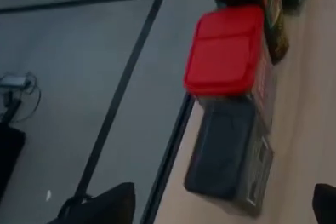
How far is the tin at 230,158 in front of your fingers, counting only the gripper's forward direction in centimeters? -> 4.4
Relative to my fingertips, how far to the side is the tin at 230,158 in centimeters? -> 0.6 to the right
